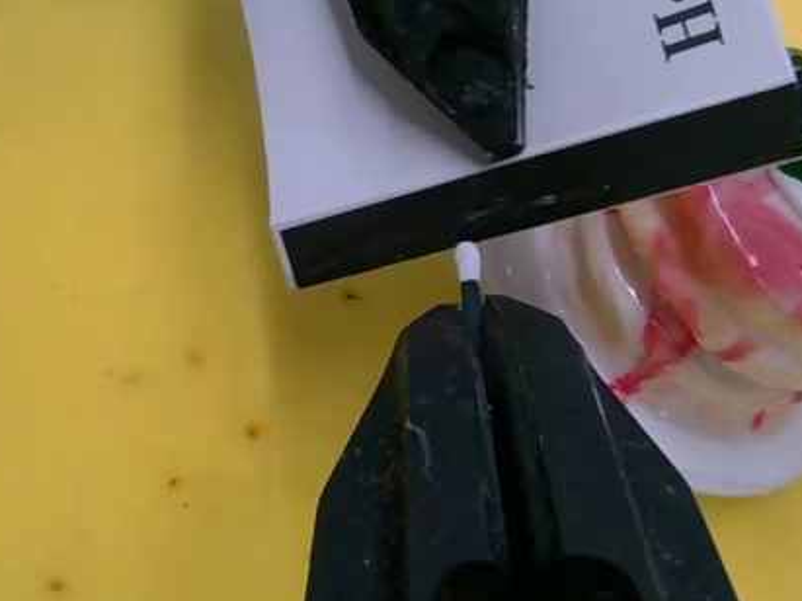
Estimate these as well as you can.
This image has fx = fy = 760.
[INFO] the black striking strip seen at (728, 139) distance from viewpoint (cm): 10.7
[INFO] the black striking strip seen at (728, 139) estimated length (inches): 3.1
